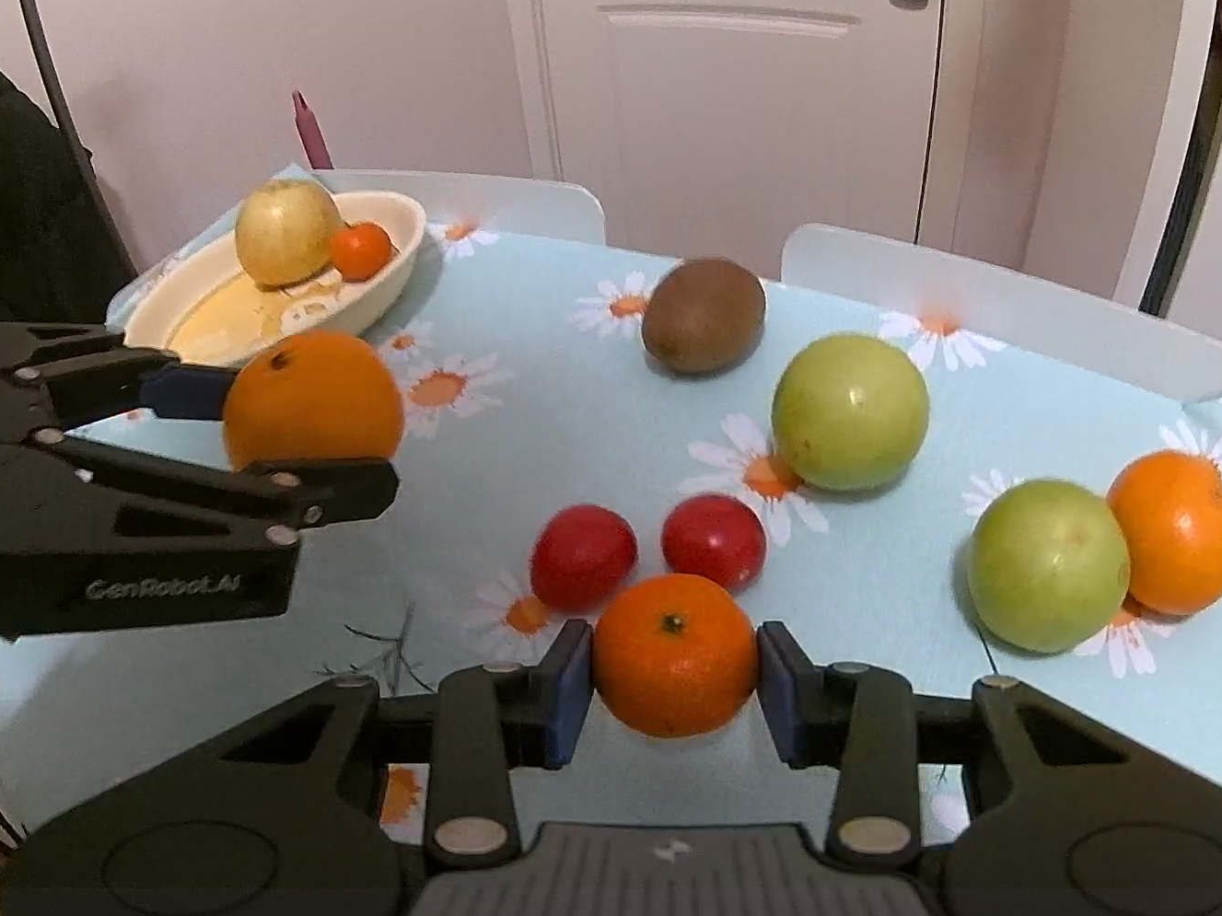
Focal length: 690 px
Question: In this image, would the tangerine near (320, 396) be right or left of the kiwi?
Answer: Left

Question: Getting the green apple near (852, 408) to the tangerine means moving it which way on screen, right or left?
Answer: Left

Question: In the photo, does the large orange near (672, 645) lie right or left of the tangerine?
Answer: Right

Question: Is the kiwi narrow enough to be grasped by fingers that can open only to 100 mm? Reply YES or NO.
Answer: YES

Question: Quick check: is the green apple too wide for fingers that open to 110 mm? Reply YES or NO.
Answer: NO

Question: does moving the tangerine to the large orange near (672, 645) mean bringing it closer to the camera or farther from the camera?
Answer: Closer

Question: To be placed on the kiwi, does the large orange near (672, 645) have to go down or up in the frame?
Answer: Up

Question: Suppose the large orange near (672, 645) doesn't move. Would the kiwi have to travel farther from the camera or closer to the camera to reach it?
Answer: Closer

